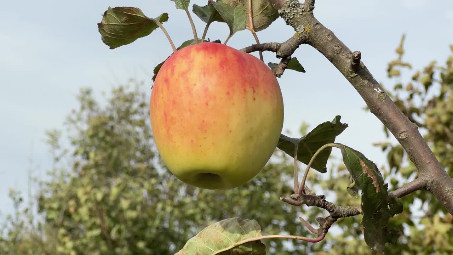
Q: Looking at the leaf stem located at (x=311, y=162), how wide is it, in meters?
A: 0.002 m
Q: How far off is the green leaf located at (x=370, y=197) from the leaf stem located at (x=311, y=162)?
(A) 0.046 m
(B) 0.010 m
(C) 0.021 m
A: A
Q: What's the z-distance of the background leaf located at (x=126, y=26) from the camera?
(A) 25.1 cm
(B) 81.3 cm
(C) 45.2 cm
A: C
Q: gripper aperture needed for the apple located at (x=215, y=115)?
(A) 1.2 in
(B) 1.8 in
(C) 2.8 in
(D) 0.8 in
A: C
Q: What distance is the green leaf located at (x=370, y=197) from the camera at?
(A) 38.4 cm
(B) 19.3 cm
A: A
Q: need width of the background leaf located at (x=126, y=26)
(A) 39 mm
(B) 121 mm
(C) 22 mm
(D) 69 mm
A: C
